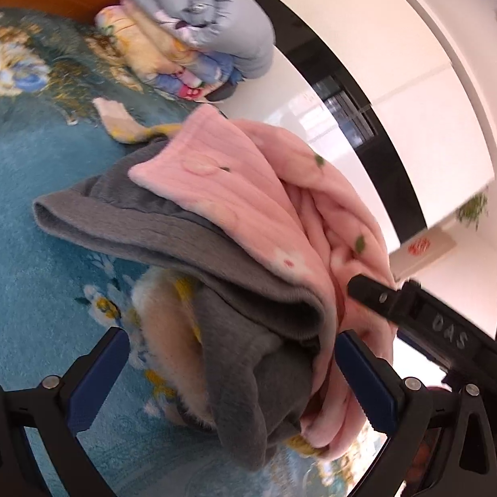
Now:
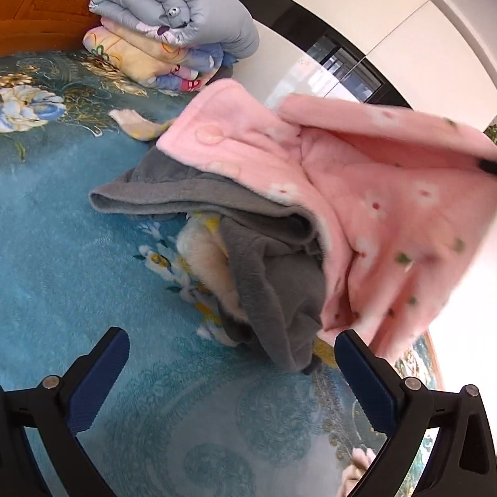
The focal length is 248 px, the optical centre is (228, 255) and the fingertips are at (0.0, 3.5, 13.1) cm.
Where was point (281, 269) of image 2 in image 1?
[271, 372]
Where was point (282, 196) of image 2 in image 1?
[287, 270]
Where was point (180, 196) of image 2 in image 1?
[147, 241]
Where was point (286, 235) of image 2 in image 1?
[282, 323]
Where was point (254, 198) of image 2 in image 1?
[249, 265]
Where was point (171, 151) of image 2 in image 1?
[148, 179]
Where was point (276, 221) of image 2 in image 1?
[274, 304]
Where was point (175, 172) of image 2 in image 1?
[146, 199]
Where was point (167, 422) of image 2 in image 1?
out of view
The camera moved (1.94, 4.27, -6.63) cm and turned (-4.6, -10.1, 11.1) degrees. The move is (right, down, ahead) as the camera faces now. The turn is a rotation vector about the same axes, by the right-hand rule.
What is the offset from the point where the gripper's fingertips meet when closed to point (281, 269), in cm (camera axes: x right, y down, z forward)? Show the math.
In image 1: (271, 372)
Lens distortion: too large to triangulate
Depth: about 21.0 cm
Right of the camera = (x - centre x) * depth / focal length = (281 - 228) * 21.0 / 248 = 4.5 cm
Down from the camera = (y - centre y) * depth / focal length = (269 - 255) * 21.0 / 248 = 1.2 cm
From the fingertips = (right, down, depth) - fingertips = (4.5, 1.2, 21.0) - (0.0, 3.5, 13.1) = (4.5, -2.3, 7.9) cm
Between the fingers? no
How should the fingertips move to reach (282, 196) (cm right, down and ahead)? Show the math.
In image 1: (287, 270)
Lens distortion: small
With the camera's turn undone = (287, 270) rotated by (4.6, 10.1, -11.1) degrees = (335, 234)
Shift in x = 335 - 282 = 53 px
Pixels from centre = 335 - 228 = 107 px
Depth = (focal length * move right - pixels from centre * move ahead) / shift = (248 * 1.94 - 107 * (-6.63)) / 53 = (481.12 - (-709.41)) / 53 = 1190.53 / 53 = 22.5 cm
Right of the camera: about 5.0 cm
Down from the camera: about -5.5 cm
From the fingertips = (right, down, depth) - fingertips = (5.0, -5.5, 22.5) - (0.0, 3.5, 13.1) = (5.0, -9.0, 9.4) cm
Between the fingers? no
